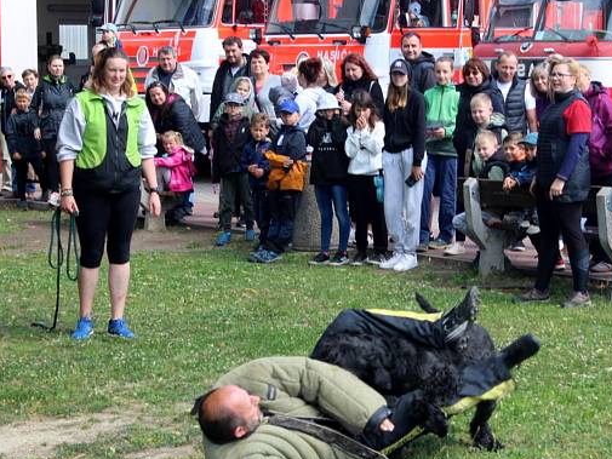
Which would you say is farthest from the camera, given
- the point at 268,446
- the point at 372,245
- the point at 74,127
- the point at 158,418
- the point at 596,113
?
the point at 372,245

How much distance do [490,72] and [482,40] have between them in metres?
4.22

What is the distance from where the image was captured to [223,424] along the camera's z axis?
20.1ft

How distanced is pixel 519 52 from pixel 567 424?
39.1 feet

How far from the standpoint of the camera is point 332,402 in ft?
21.2

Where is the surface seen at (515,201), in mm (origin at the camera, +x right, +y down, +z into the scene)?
(1834, -244, 12479)

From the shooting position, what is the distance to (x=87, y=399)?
8.58 metres

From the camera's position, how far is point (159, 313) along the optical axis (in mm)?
11430

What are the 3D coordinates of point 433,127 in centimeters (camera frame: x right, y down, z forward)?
(126, -101, 1416)

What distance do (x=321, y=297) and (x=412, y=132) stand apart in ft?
7.04

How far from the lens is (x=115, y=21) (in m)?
23.3

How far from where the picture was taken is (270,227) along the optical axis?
14274 millimetres

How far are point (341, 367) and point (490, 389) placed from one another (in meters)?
0.71

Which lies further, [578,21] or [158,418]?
[578,21]

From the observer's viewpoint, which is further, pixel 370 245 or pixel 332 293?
pixel 370 245

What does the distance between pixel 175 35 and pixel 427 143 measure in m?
8.93

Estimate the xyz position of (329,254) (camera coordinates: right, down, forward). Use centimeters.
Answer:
(23, 25, 1404)

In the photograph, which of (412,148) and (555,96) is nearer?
(555,96)

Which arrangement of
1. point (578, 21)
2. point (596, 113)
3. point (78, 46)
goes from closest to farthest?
1. point (596, 113)
2. point (578, 21)
3. point (78, 46)

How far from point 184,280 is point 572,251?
144 inches

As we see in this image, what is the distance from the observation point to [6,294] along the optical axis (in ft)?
40.9

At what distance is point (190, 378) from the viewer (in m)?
9.00

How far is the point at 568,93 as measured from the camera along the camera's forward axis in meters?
11.1
